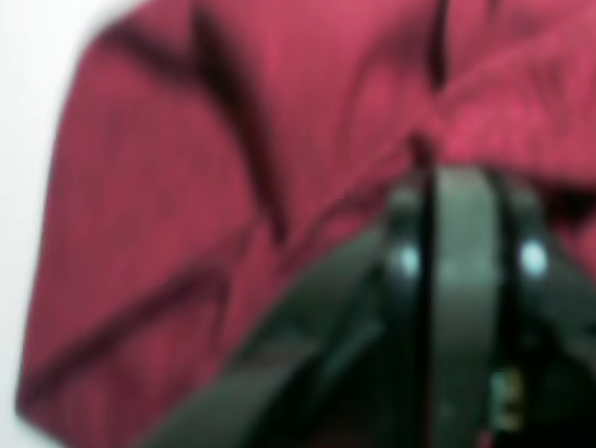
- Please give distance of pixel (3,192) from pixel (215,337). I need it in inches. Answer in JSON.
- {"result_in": 2.0}
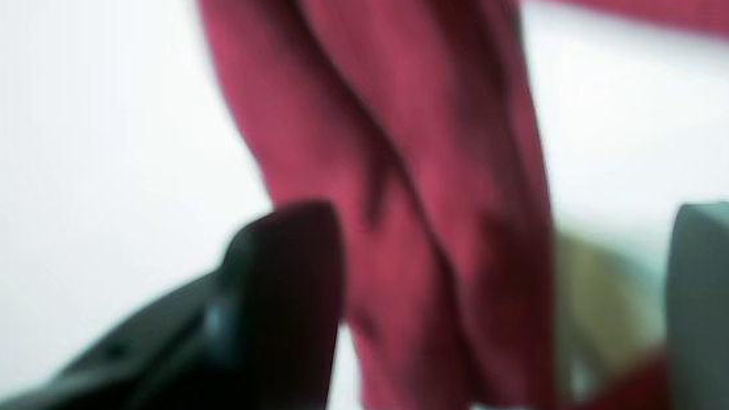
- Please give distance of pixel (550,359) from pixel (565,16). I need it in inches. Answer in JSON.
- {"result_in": 2.6}
